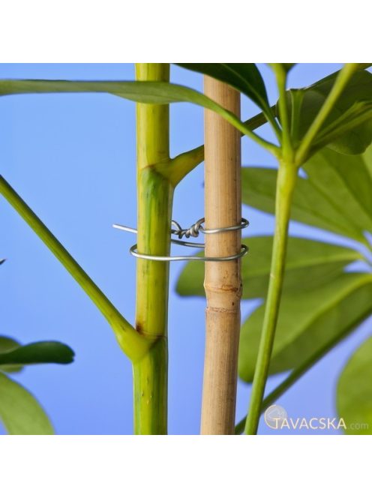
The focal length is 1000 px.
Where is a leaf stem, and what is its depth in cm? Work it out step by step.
Pixel: (272, 292)
Opposite edges: (252, 433), (290, 163)
Size in the image = √((290 − 252)² + (433 − 163)²) = 273 px
Real size ≈ 7.1 cm
Depth = focal length × real size ÷ size in the image = 1000 × 7.1 ÷ 273 = 26.0 cm
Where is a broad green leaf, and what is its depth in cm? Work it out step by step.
Pixel: (260, 266)
Opposite edges: (178, 281), (361, 256)
Size in the image = √((361 − 178)² + (281 − 256)²) = 185 px
Real size ≈ 6.4 cm
Depth = focal length × real size ÷ size in the image = 1000 × 6.4 ÷ 185 = 34.6 cm
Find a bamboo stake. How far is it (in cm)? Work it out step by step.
Pixel: (222, 271)
Opposite edges: (219, 433), (222, 85)
Size in the image = √((222 − 219)² + (433 − 85)²) = 348 px
Real size ≈ 9.6 cm
Depth = focal length × real size ÷ size in the image = 1000 × 9.6 ÷ 348 = 27.6 cm
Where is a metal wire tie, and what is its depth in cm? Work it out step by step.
Pixel: (189, 234)
Opposite edges: (114, 226), (246, 246)
Size in the image = √((246 − 114)² + (246 − 226)²) = 134 px
Real size ≈ 3.8 cm
Depth = focal length × real size ÷ size in the image = 1000 × 3.8 ÷ 134 = 28.4 cm
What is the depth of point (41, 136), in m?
0.31
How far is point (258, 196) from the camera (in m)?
0.33
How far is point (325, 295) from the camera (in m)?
0.35
